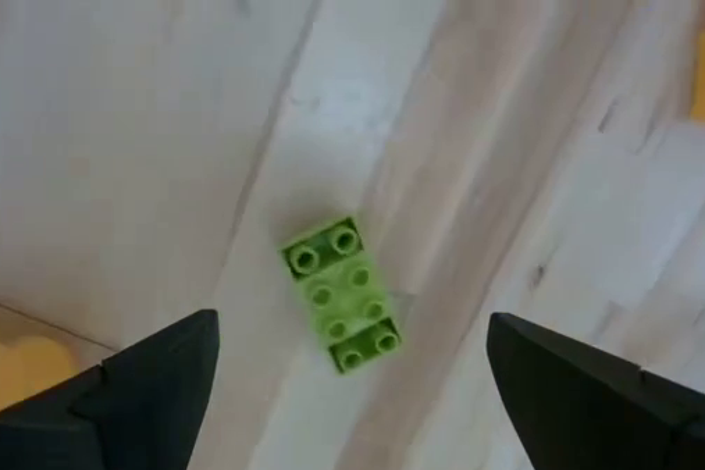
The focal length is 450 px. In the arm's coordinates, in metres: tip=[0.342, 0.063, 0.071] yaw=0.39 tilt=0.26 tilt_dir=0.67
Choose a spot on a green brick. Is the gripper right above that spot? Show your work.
Green brick: at (342, 295)
Where the gripper would land: (300, 259)
Error right in the picture ≈ 0.017 m
Error up in the picture ≈ -0.016 m
Picture right, in the arm's axes = (cos(yaw), sin(yaw)) = (cos(0.39), sin(0.39)) = (0.925, 0.380)
Picture up, in the arm's axes = (-sin(yaw), cos(yaw)) = (-0.380, 0.925)
Move = error right · picture right + error up · picture up = 0.017 · (0.925, 0.380) + (-0.016) · (-0.380, 0.925) = (0.022, -0.008) m
Goal = tip + move = (0.342, 0.063) + (0.022, -0.008) = (0.364, 0.055) m
Length of the move = √(0.022² + (-0.008)²) = 0.023 m
Lined up (within 0.02 m)? 0.023 ≥ 0.02, so no
